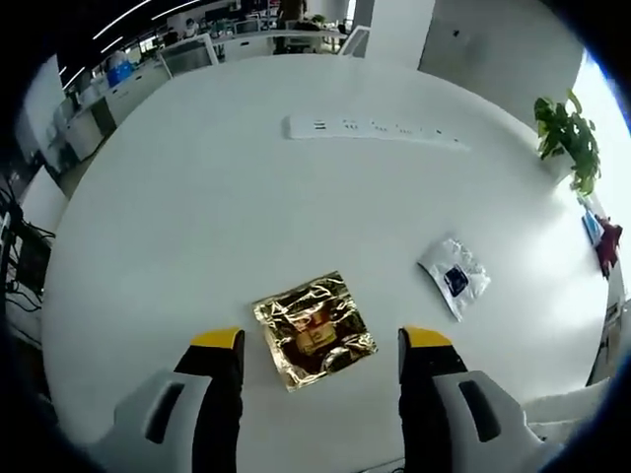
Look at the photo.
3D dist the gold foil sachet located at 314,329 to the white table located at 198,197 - 15.7 centimetres.
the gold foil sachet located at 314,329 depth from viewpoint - 12.4 centimetres.
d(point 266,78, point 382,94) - 25.1 centimetres.
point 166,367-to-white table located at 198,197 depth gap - 7.6 centimetres.
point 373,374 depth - 11.1 centimetres.
